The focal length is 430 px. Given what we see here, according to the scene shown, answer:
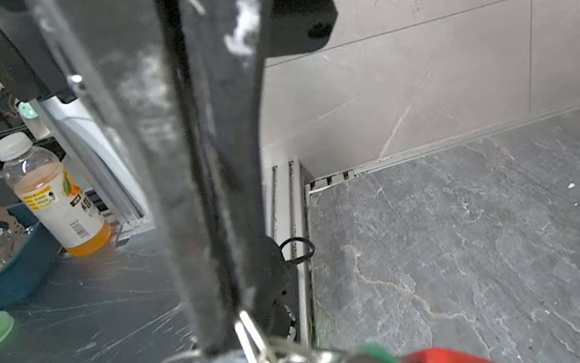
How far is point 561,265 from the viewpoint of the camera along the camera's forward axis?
0.458 meters

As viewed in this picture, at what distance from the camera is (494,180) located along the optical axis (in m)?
0.586

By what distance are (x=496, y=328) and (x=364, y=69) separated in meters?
0.415

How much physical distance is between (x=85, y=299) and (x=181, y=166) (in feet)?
2.324

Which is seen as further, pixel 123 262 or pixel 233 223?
pixel 123 262

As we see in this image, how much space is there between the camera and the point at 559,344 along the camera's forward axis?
1.331 ft

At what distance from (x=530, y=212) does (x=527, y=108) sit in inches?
11.23

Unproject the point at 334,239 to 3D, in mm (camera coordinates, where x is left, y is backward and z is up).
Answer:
(-69, -624, -76)

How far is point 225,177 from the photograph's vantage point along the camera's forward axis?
7.4 cm

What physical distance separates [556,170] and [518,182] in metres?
0.060

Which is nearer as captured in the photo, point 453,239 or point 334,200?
point 453,239

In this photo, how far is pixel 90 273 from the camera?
75.2 cm

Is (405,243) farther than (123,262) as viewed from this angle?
No

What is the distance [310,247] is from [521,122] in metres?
0.396

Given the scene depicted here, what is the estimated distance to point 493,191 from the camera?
0.575 metres

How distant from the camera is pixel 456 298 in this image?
0.487 m

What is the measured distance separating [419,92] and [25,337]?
660 mm

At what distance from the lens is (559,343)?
40.7 centimetres

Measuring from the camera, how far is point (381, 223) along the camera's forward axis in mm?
611

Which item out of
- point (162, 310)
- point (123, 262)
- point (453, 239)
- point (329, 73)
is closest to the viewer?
point (453, 239)

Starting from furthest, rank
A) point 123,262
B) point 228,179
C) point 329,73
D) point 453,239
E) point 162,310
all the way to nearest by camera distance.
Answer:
1. point 123,262
2. point 329,73
3. point 162,310
4. point 453,239
5. point 228,179

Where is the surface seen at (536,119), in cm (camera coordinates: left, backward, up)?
(-41.4, -64.5, 9.5)

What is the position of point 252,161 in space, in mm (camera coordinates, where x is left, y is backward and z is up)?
(6, -76, 3)
